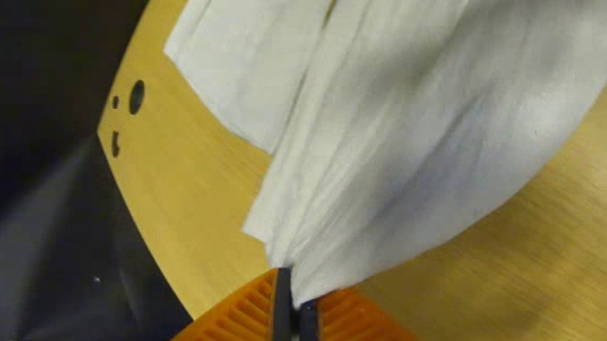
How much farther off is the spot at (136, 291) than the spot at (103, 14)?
Relative to the camera, the spot at (136, 291) is deeper than the spot at (103, 14) by 16.6 centimetres.
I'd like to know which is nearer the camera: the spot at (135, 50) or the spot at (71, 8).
Comparing how far the spot at (135, 50) and the spot at (71, 8) are from the camera, the nearer is the spot at (71, 8).
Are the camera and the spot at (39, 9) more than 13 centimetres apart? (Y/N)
Y
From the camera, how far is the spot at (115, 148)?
From the look of it, the spot at (115, 148) is 52.6 centimetres from the camera.
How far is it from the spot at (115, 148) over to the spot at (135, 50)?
Going straight from the spot at (115, 148) to the spot at (135, 50) covers 19.2 centimetres.
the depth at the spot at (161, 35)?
The range from the camera to the spot at (161, 35) is 43.6 centimetres.
